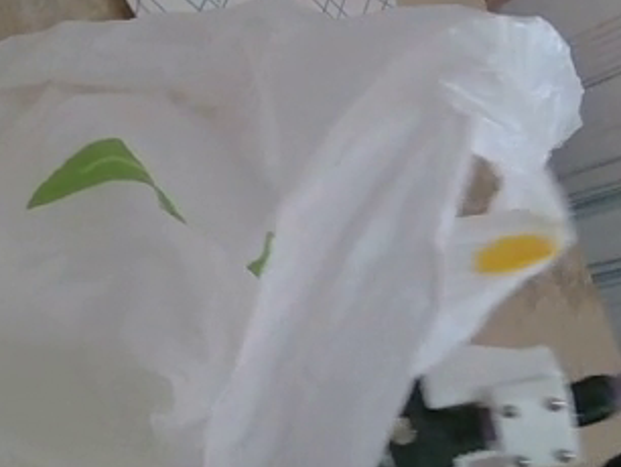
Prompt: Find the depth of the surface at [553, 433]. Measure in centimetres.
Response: 16.5 centimetres

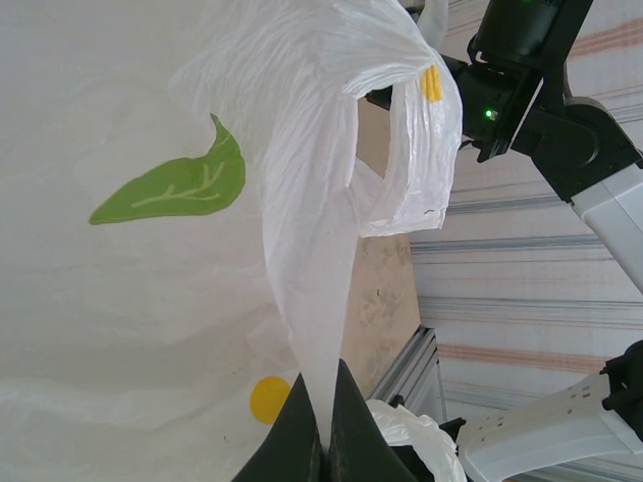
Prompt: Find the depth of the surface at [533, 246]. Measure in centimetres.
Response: 68.7 centimetres

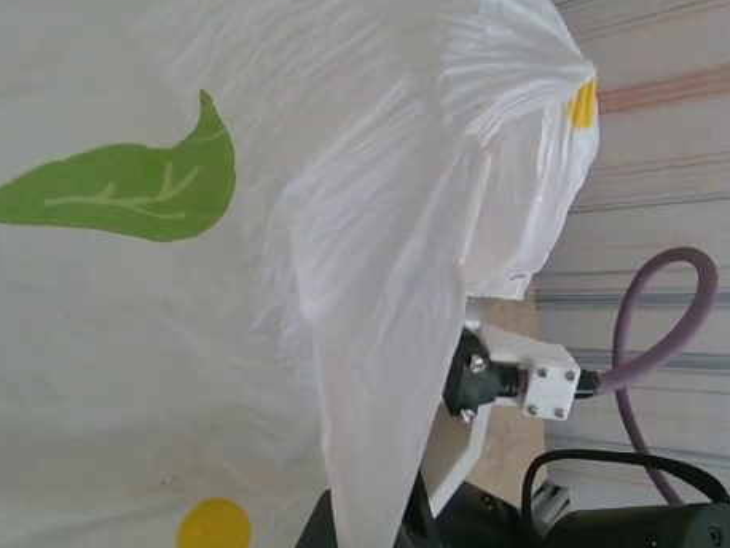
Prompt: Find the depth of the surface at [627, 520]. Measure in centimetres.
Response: 21.8 centimetres

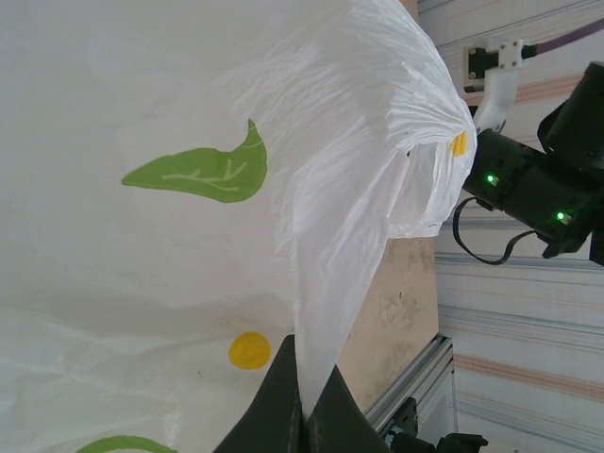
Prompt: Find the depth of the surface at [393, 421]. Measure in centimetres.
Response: 56.5 centimetres

